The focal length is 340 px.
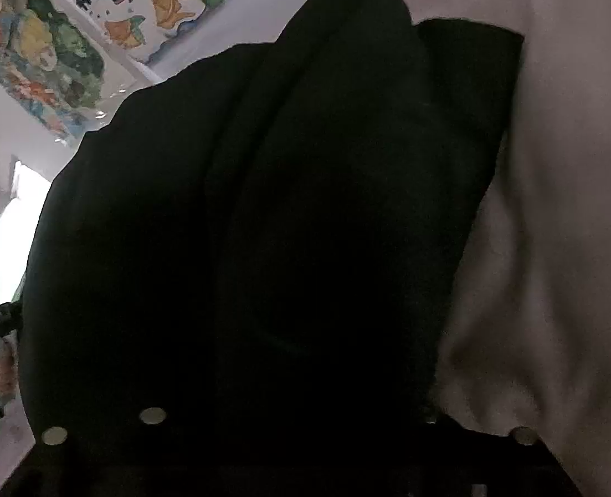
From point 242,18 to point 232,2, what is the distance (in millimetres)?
30

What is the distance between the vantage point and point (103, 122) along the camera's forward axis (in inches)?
26.46

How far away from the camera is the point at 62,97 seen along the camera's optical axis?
62.1 centimetres

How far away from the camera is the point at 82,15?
40.4cm

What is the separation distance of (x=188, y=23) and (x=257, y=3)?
0.390 feet

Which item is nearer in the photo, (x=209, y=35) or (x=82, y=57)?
(x=209, y=35)

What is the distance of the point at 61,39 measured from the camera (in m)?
0.455

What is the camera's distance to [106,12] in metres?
0.397

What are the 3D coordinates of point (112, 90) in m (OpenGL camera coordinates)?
(-0.398, 0.338, -0.570)

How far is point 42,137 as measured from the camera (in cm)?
81.4

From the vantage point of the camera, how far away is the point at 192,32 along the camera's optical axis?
1.394ft

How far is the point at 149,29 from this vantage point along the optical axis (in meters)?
0.422

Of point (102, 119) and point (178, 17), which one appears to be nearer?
point (178, 17)

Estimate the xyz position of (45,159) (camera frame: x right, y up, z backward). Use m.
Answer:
(-0.952, 0.341, -0.944)

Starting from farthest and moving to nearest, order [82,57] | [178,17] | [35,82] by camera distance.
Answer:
[35,82] > [82,57] > [178,17]

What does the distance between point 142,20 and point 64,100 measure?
0.407m

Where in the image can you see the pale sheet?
(600, 209)

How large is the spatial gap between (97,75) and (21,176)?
3.361 feet
